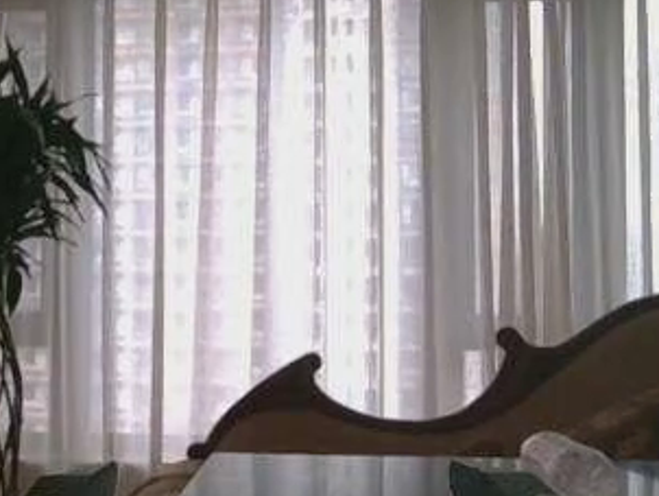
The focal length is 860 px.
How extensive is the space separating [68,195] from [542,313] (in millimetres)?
1658

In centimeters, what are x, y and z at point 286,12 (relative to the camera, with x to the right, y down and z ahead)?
(-15.9, -84.0, 310.4)

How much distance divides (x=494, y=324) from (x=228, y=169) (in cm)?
107.3

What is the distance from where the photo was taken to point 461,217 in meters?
3.079

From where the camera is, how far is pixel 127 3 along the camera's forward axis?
3.083 metres

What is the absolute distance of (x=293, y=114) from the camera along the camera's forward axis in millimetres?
3076

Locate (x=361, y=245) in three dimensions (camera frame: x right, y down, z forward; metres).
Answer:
(0.104, -0.006, 3.050)

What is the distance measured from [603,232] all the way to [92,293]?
1.813 metres

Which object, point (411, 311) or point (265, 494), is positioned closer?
point (265, 494)

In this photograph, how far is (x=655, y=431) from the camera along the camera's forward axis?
7.139ft

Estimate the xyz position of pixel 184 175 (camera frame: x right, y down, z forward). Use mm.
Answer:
(-521, -256, 3041)

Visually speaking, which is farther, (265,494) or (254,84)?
(254,84)

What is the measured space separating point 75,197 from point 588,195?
1.763 meters

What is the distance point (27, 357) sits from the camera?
295.7 centimetres

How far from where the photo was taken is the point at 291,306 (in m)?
3.021

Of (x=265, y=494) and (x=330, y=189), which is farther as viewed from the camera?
(x=330, y=189)

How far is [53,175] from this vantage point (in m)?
2.521

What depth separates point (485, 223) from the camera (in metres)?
3.081

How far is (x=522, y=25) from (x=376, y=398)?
4.641 ft

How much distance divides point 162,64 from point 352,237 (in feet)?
3.002

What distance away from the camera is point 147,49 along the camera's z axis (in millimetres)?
3073
